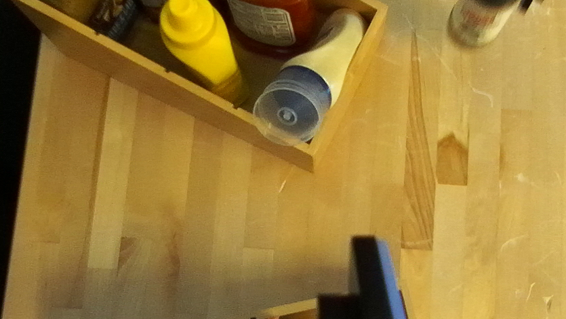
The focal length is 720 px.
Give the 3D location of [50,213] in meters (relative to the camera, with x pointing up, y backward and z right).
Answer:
(-0.050, -0.657, -0.214)

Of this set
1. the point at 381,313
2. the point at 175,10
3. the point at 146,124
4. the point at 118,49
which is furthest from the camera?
the point at 146,124

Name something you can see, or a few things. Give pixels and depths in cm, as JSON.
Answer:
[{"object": "condiment box", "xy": [117, 63], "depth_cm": 61.7}, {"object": "black-capped spice jar", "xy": [484, 17], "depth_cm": 55.6}]

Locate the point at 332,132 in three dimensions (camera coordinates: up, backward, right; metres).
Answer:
(0.023, -0.630, 0.044)

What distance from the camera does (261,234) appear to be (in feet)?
2.099

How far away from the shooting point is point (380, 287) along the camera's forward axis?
125 millimetres

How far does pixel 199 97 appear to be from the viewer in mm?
584

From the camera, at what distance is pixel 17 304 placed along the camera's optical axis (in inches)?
25.18

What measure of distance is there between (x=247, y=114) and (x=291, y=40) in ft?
0.275

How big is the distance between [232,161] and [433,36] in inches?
8.63

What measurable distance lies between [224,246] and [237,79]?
0.489 feet

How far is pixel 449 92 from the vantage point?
25.98 inches

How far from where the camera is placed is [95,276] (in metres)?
0.641

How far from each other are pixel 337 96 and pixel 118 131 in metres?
0.218

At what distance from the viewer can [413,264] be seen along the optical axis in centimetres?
62.4

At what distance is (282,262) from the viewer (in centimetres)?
63.3

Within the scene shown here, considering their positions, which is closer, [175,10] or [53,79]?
[175,10]

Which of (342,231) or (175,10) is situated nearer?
(175,10)
